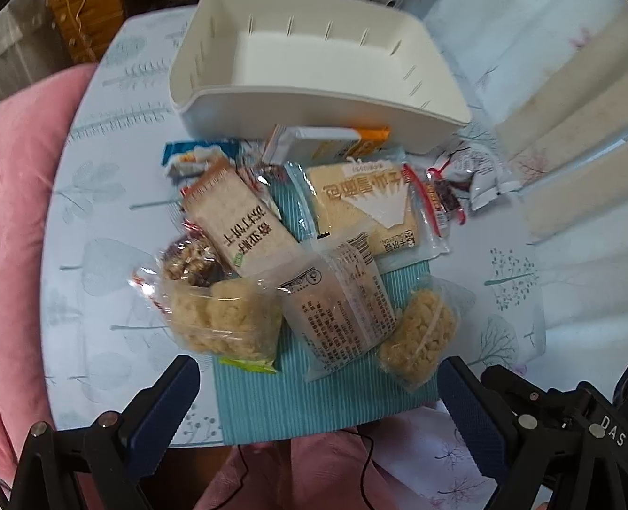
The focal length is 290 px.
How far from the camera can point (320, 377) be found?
0.255m

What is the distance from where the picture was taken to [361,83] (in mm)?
356

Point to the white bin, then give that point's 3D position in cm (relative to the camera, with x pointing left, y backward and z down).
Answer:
(317,114), at (-0.3, -24.3, -12.9)

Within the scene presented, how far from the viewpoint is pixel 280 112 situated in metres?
0.235

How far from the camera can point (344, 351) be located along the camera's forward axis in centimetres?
22.9

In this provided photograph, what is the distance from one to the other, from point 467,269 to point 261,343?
262mm

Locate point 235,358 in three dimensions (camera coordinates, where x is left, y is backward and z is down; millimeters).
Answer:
(67, -225, 86)

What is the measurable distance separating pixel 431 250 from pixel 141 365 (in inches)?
12.97

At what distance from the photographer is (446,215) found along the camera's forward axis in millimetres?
305

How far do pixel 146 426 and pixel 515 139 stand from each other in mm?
548

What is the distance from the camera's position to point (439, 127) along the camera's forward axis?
26.0cm

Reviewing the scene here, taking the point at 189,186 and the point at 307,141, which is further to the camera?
the point at 189,186

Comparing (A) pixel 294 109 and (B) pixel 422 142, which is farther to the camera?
(B) pixel 422 142

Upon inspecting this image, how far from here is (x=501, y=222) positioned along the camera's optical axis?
358 millimetres

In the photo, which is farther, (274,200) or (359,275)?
(274,200)

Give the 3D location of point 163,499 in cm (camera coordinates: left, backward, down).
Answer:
(52.6, -61.4, 82.3)

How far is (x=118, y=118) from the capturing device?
0.901 ft

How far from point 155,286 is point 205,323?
0.082 metres
